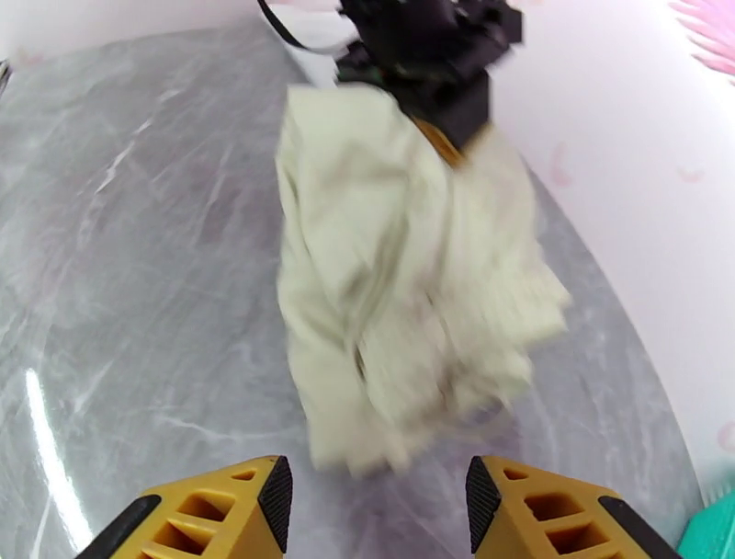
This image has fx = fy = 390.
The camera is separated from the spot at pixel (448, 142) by 0.211 meters.
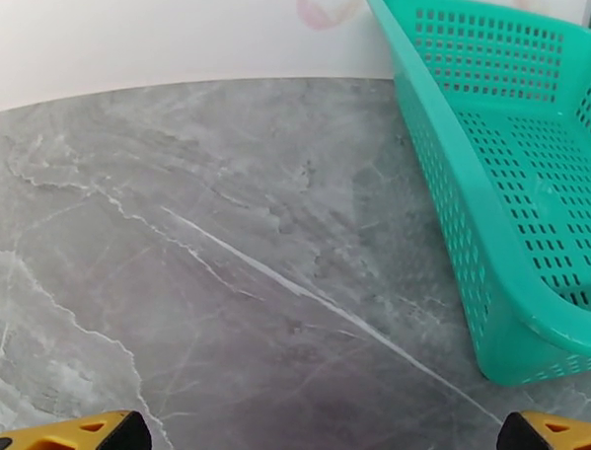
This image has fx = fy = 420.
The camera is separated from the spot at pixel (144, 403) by 0.179 meters.
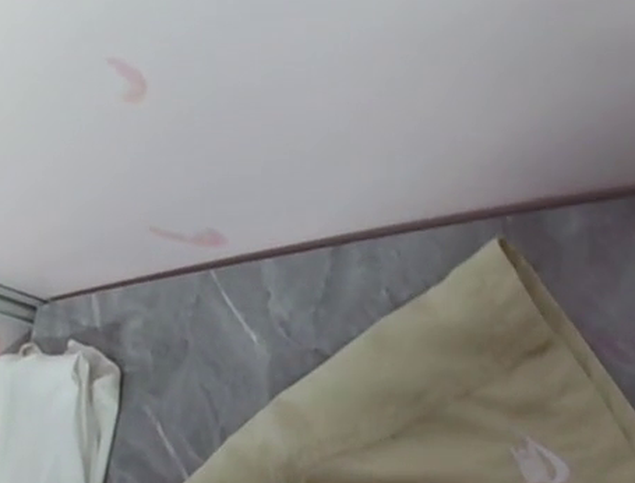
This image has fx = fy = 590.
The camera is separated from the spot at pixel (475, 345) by 0.314 meters.
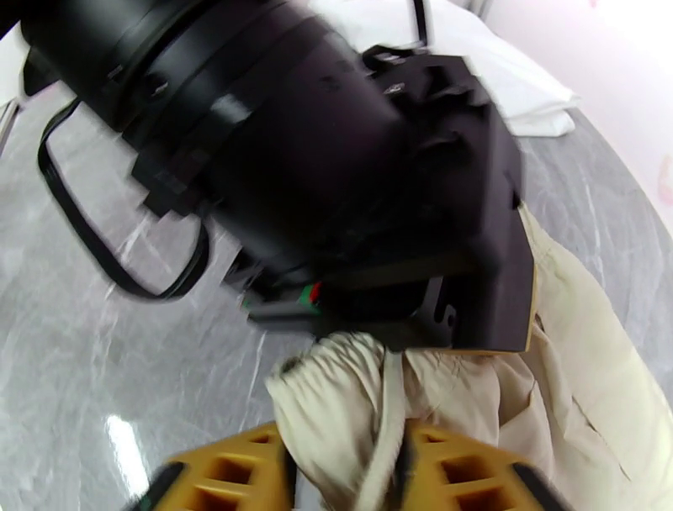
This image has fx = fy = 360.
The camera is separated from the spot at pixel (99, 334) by 0.162 meters.
